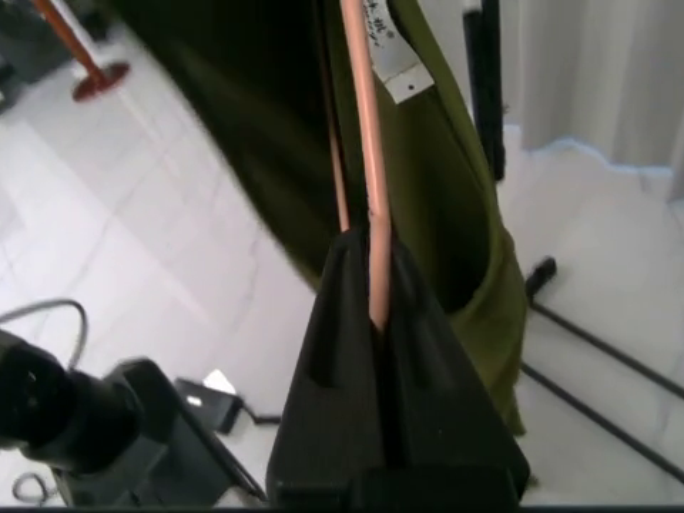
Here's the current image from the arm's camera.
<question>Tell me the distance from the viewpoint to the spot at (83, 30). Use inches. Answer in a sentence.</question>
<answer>The depth of the spot at (83, 30) is 119.7 inches.</answer>
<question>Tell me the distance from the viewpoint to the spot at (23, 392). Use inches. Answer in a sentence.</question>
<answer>The depth of the spot at (23, 392) is 14.5 inches.</answer>
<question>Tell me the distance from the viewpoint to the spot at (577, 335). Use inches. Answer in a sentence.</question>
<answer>The depth of the spot at (577, 335) is 40.6 inches.</answer>
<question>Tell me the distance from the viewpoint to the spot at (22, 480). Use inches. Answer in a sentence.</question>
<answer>The depth of the spot at (22, 480) is 46.1 inches.</answer>
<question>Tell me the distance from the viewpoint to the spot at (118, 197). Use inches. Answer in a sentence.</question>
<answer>The depth of the spot at (118, 197) is 75.2 inches.</answer>
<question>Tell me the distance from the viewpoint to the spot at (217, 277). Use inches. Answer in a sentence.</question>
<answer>The depth of the spot at (217, 277) is 57.4 inches.</answer>
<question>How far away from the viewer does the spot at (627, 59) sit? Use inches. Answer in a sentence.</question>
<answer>The spot at (627, 59) sits 42.0 inches from the camera.</answer>
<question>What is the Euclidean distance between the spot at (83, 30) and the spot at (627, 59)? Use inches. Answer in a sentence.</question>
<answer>Measured point to point, the spot at (83, 30) and the spot at (627, 59) are 130.7 inches apart.</answer>
